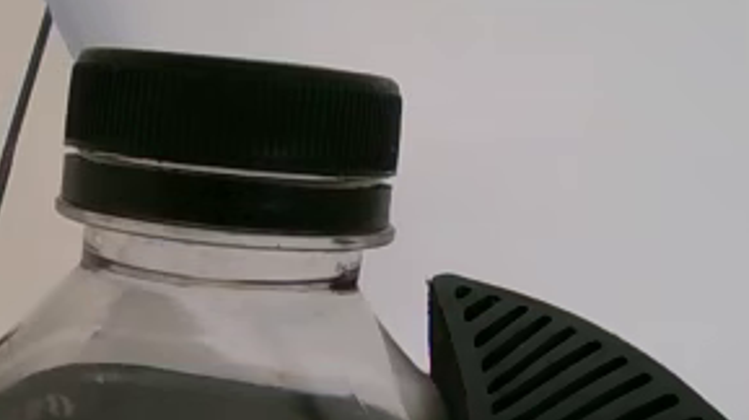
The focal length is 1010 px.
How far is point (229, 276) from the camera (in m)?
0.11
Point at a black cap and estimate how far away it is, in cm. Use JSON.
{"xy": [294, 143], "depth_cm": 10.2}
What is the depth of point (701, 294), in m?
0.82
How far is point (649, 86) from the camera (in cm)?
64.1
